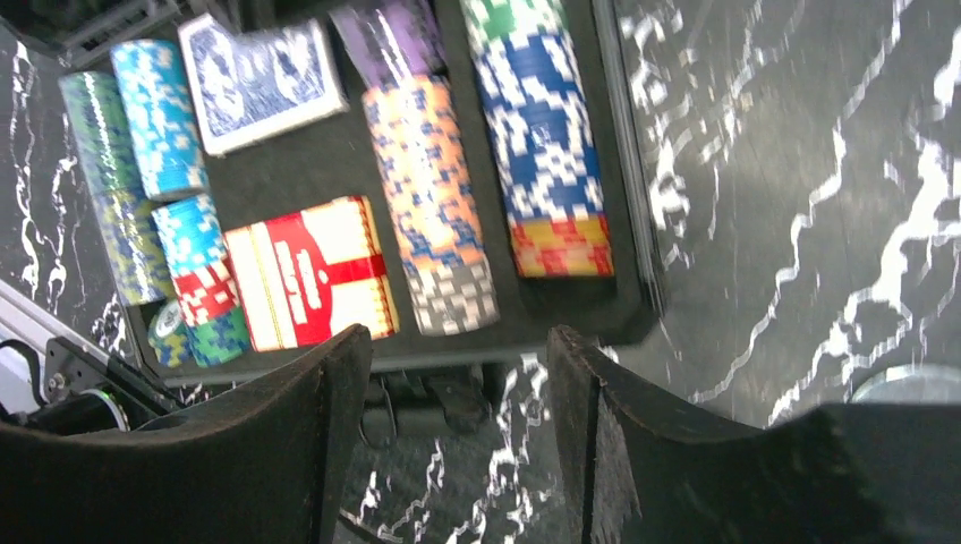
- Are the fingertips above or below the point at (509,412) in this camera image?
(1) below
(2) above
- 2
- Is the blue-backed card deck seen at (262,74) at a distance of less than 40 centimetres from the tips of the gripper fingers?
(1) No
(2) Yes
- 2
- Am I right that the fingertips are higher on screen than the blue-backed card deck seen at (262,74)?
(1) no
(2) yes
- 1
